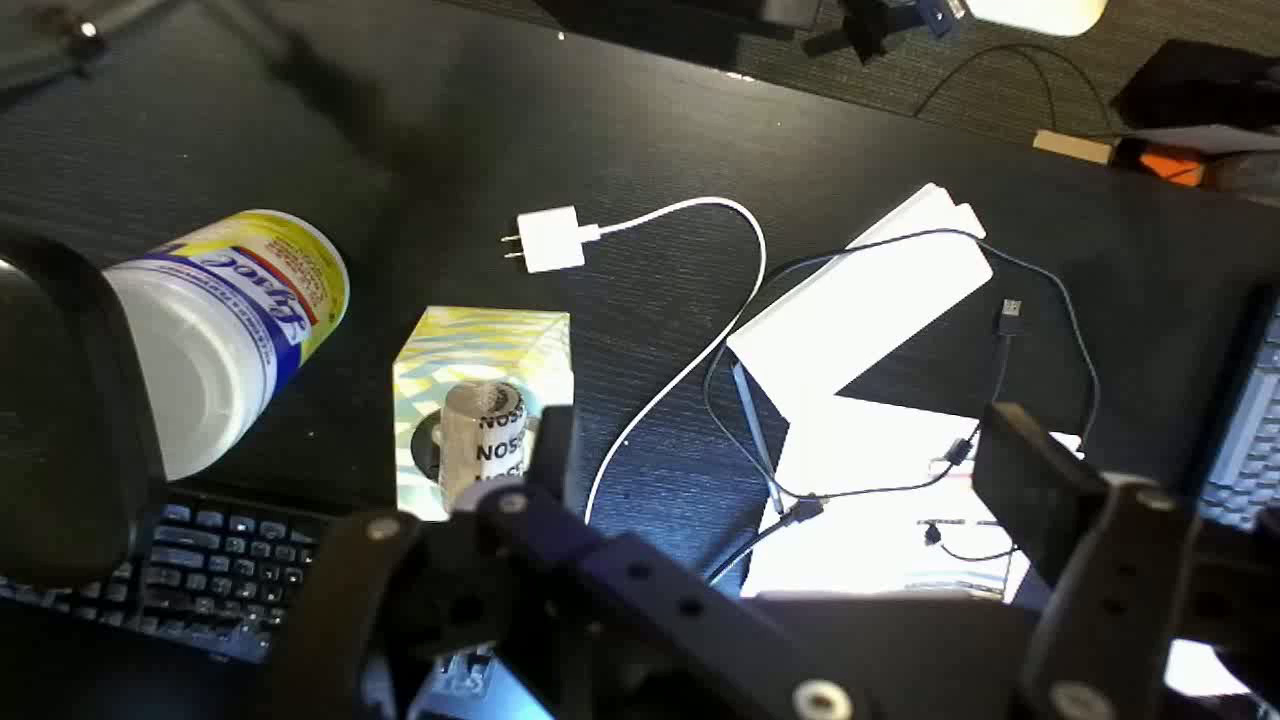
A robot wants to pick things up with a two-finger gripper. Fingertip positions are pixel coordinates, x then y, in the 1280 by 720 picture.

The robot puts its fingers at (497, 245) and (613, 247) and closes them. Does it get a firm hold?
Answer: Yes

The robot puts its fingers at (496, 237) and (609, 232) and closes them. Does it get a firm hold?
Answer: Yes

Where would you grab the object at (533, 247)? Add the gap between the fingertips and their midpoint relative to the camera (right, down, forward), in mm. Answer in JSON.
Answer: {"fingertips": [[499, 233], [605, 241]], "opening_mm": 80, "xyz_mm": [-69, -94, 556]}

